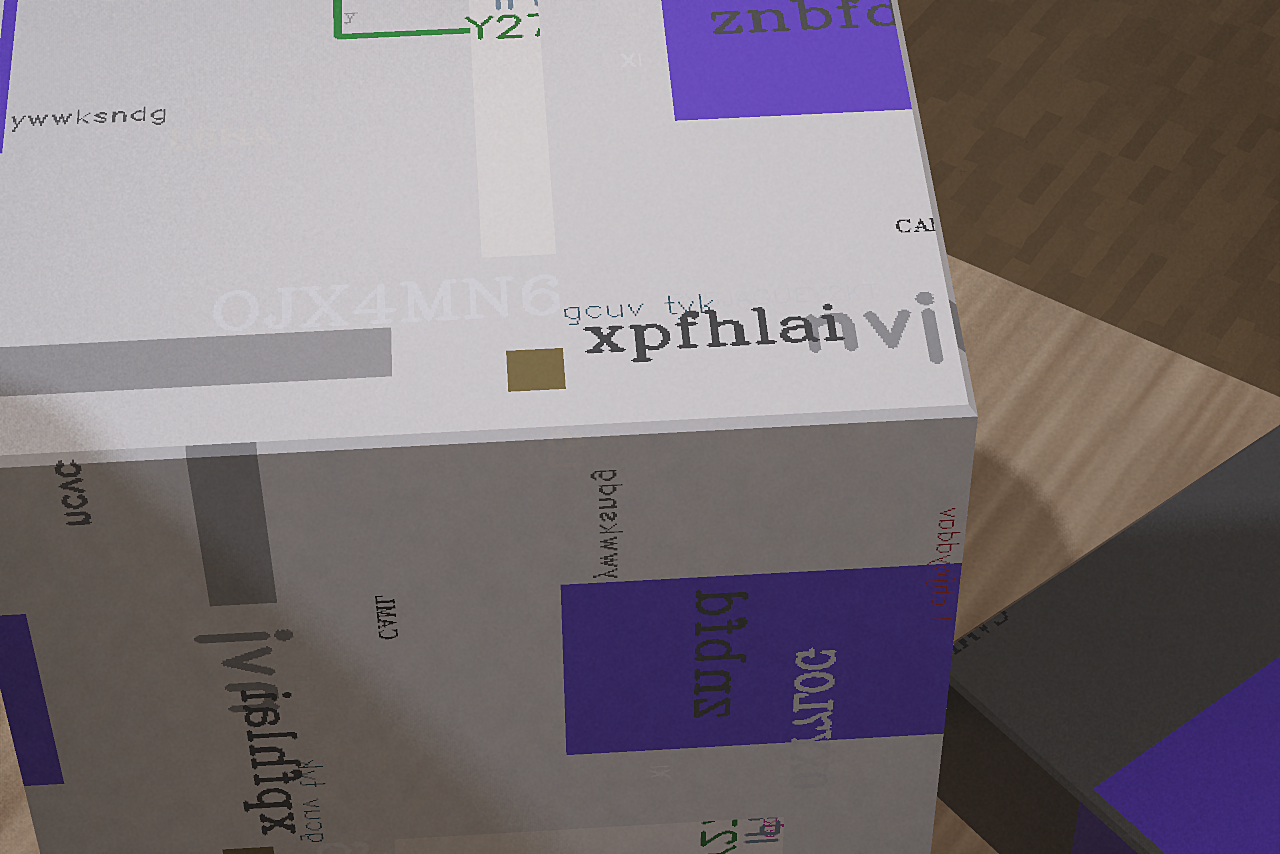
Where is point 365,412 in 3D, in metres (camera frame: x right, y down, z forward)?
(-0.025, -0.001, 0.290)

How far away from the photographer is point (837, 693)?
31.9cm

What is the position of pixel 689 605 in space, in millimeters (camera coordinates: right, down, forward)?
(5, 17, 308)

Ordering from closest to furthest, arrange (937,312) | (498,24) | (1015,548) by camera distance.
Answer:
(937,312), (498,24), (1015,548)

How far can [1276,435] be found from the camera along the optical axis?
1.555 feet

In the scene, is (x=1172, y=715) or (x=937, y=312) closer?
(x=937, y=312)

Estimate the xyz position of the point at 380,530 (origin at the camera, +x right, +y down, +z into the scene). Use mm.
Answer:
(-24, 10, 297)

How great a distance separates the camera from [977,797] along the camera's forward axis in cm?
45.2

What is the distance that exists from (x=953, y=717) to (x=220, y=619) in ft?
0.55

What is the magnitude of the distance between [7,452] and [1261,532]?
0.23m

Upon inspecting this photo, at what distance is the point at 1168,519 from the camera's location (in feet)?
1.52

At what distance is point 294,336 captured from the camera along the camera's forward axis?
297 millimetres

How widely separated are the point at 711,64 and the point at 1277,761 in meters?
0.16

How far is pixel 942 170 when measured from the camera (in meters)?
1.90

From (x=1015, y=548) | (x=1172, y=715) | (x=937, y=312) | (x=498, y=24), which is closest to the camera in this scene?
(x=937, y=312)

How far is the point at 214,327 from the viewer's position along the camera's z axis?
29.8 cm

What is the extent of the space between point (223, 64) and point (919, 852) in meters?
0.11

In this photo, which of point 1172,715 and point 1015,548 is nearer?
point 1172,715

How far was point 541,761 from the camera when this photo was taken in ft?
1.06

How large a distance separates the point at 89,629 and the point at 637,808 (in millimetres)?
63

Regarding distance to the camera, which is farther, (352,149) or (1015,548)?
(1015,548)

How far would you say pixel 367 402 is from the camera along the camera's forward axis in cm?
29.1
